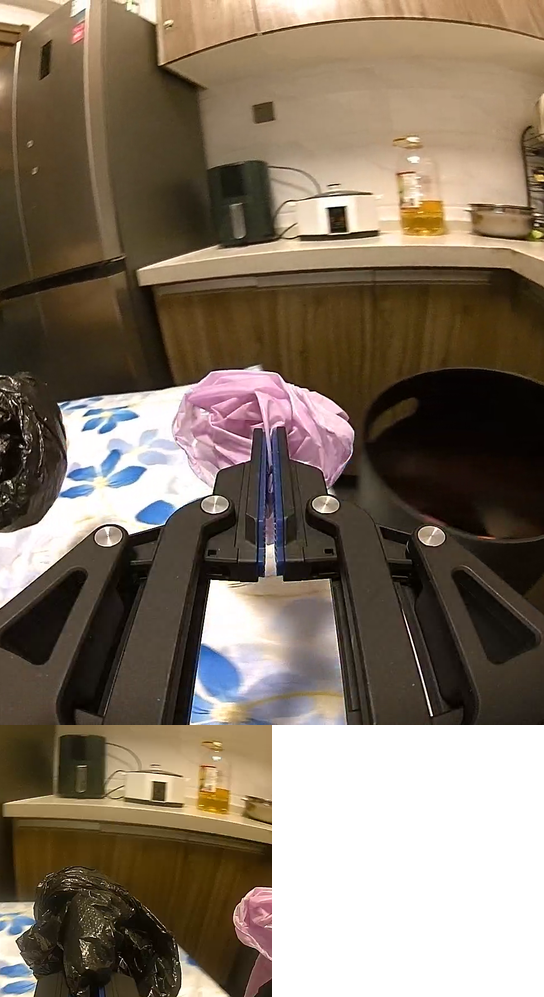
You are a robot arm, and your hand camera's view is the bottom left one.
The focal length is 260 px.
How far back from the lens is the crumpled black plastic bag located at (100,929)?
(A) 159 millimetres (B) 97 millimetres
B
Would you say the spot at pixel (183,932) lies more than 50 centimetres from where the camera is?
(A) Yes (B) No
A
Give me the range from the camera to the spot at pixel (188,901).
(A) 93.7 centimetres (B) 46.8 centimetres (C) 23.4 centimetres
A
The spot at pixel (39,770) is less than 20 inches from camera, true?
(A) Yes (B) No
B
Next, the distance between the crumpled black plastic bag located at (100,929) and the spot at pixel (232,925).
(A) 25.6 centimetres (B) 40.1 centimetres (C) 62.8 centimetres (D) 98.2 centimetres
D
